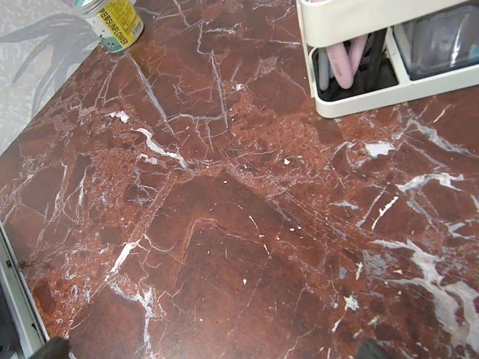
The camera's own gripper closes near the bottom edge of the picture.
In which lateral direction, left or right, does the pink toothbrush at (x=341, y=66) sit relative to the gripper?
right
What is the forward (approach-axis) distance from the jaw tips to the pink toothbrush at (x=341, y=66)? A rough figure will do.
21 cm
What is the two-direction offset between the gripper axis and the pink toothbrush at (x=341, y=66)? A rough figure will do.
11 cm to the right / 6 cm up
